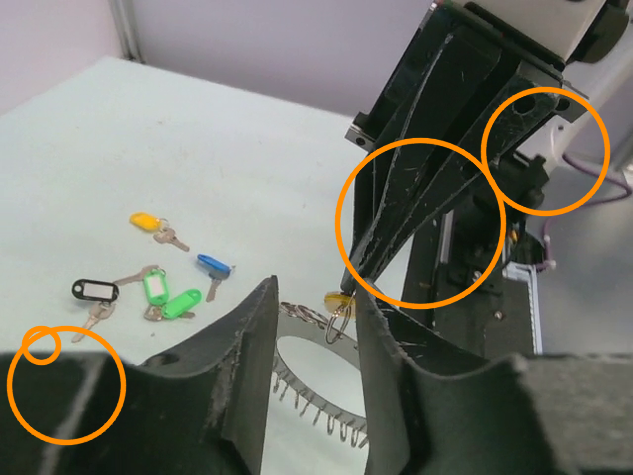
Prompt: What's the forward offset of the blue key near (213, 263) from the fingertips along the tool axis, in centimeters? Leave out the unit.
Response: 19

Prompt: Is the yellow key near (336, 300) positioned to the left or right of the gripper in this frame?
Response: right

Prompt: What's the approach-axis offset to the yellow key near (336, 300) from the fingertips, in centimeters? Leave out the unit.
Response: 2

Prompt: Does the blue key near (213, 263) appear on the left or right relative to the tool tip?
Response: left

